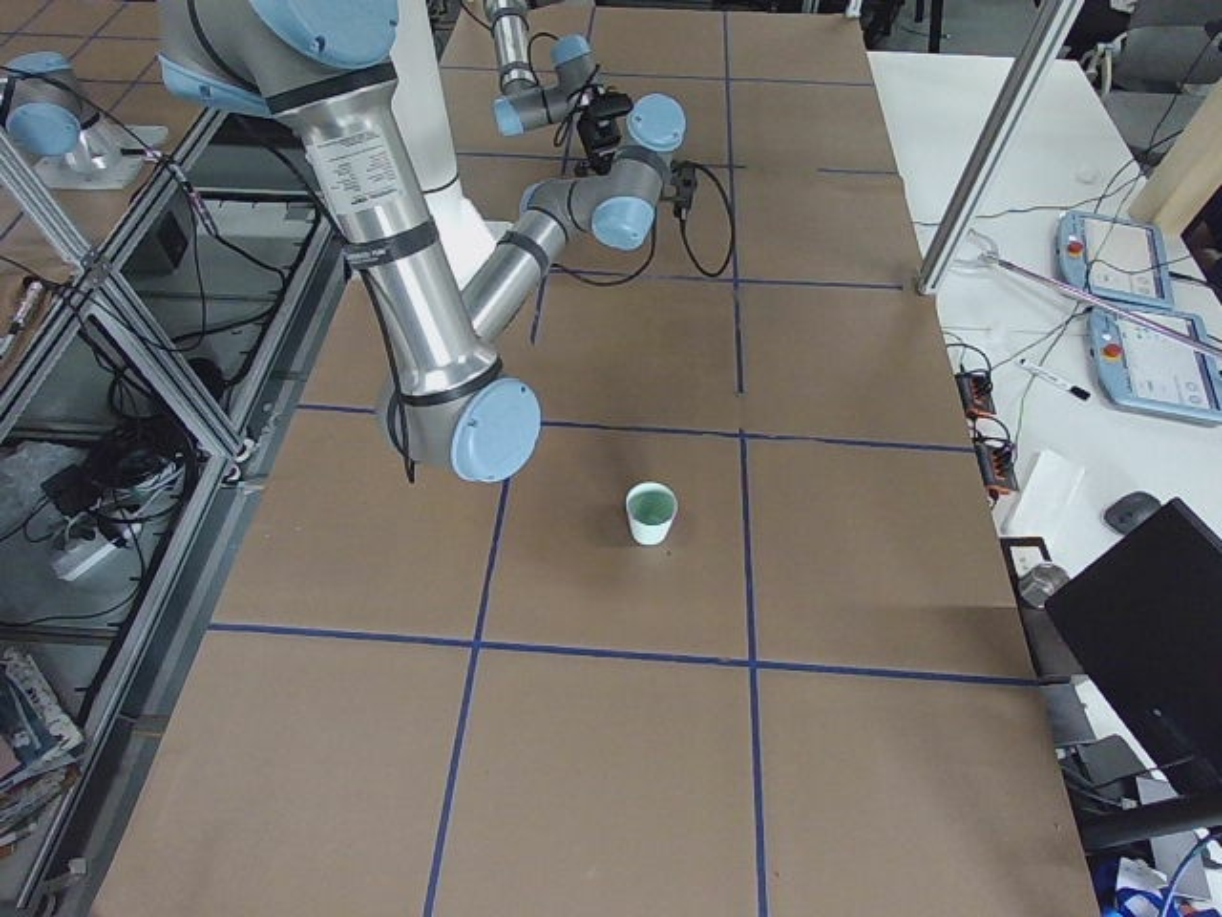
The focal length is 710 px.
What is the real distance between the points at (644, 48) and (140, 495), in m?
1.914
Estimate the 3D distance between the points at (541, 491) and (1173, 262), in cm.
160.1
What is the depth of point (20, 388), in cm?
137.8
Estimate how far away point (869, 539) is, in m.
1.120
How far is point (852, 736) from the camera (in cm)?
95.0
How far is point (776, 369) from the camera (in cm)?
132.4
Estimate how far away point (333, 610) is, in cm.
105.4
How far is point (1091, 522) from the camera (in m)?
1.258
